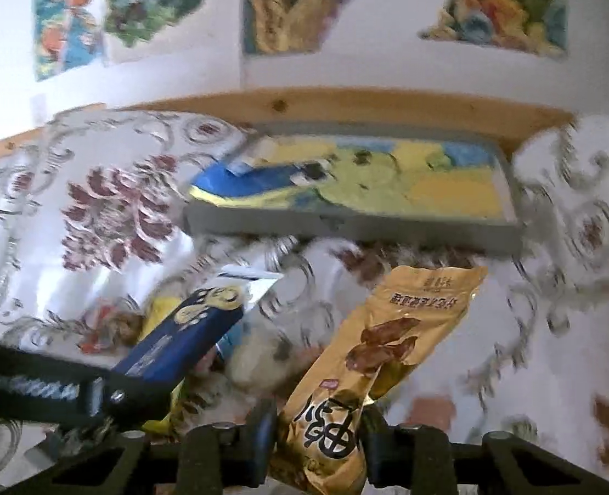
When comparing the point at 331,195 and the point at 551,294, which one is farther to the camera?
the point at 331,195

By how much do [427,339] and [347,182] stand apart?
39.9cm

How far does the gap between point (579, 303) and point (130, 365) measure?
0.33 metres

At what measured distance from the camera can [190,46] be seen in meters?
0.67

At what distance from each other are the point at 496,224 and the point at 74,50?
881 mm

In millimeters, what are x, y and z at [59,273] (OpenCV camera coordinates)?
(-256, 18, 375)

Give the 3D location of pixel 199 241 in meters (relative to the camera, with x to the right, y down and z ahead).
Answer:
(-0.118, -0.009, 0.456)

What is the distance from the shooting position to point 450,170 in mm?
514

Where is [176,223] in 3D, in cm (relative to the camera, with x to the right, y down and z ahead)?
(-14.8, -3.0, 46.3)

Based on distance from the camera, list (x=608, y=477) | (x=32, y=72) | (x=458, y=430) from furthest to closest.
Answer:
(x=32, y=72)
(x=458, y=430)
(x=608, y=477)

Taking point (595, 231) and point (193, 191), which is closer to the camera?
point (595, 231)

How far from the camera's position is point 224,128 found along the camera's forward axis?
1.901 ft

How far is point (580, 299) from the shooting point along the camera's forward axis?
0.29 meters

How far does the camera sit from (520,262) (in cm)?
34.8

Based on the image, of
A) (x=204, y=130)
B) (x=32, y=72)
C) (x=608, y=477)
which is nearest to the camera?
(x=608, y=477)

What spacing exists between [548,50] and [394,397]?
0.58 m

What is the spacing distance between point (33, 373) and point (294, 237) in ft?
1.14

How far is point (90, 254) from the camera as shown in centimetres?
40.6

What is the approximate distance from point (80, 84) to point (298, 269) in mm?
726

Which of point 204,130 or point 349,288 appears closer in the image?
point 349,288

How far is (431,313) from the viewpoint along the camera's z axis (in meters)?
0.13

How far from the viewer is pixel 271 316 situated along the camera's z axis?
34.1 cm

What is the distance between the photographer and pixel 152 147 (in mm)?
513
